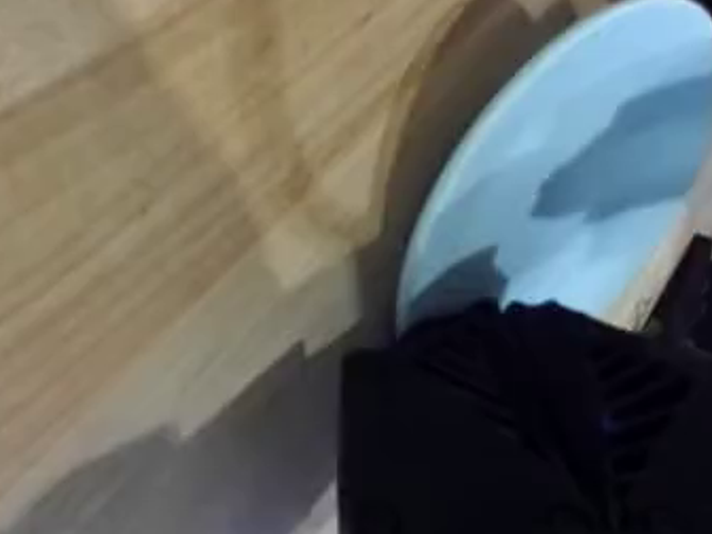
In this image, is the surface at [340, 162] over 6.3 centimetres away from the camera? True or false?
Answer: true
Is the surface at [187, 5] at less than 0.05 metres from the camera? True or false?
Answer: false
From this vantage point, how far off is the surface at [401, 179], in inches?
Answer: 6.6 inches
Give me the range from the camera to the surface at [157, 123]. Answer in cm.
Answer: 11.1 centimetres
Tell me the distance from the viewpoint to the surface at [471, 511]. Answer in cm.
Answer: 12.9 centimetres
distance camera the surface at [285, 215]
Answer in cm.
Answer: 14.1 centimetres
